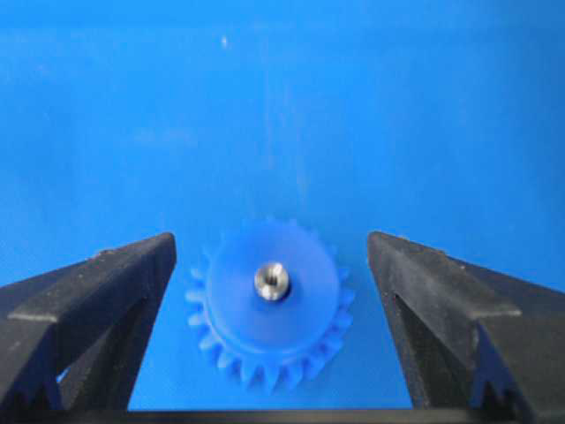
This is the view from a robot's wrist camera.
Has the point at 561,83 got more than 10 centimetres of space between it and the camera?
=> Yes
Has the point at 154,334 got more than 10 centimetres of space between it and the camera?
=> Yes
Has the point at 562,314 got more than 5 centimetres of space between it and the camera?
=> Yes
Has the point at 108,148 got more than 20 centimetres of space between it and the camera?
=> Yes
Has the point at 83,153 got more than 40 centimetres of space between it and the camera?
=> No
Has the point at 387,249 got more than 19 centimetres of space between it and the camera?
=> No
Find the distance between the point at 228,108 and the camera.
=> 29.0 centimetres
